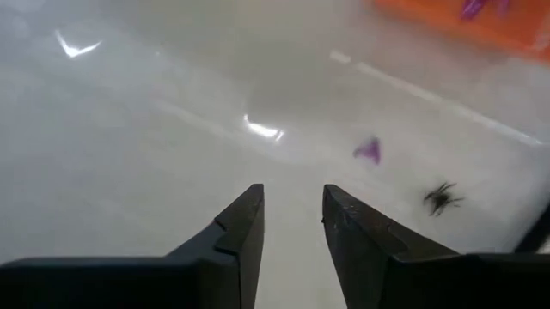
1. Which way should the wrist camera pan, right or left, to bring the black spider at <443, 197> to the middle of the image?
right
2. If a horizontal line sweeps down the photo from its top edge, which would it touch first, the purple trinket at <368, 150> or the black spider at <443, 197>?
the purple trinket
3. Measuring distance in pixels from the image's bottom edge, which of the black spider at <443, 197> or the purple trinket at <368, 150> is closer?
the black spider
